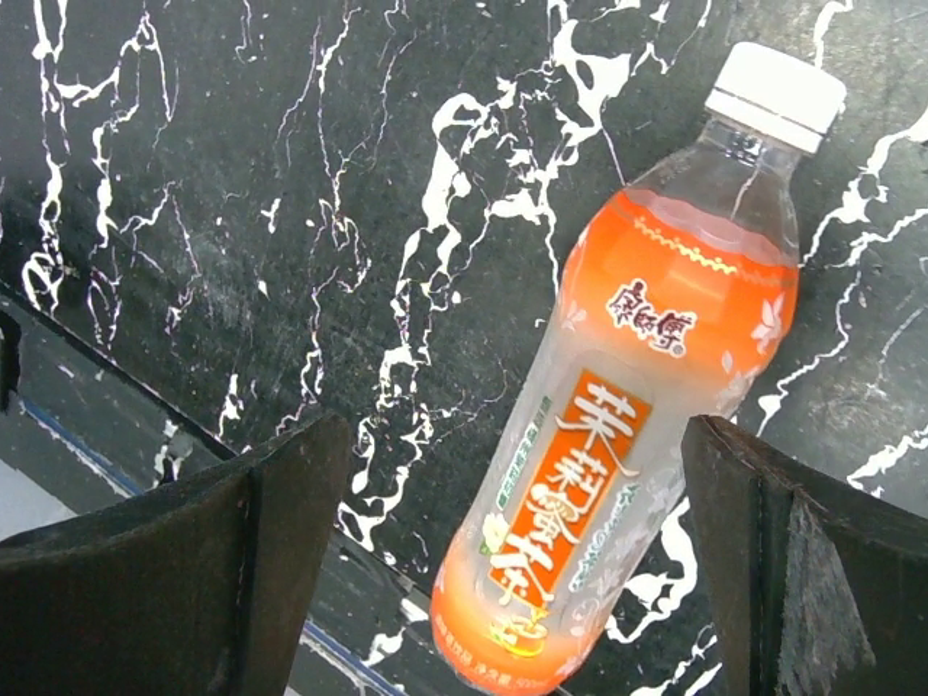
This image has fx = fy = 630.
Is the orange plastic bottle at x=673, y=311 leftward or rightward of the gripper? Right.
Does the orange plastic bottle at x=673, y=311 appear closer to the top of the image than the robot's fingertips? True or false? True.
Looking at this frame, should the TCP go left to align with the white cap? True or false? False.
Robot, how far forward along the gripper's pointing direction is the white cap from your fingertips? Roughly 5.7 cm.
